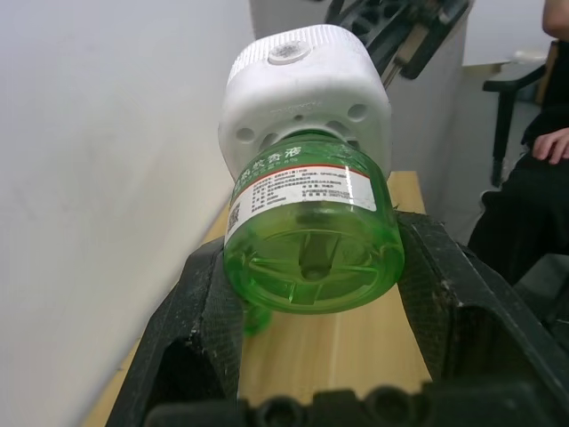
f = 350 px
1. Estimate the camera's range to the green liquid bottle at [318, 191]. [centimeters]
approx. 7.3 centimeters
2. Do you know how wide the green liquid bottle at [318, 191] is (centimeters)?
approx. 3.9 centimeters
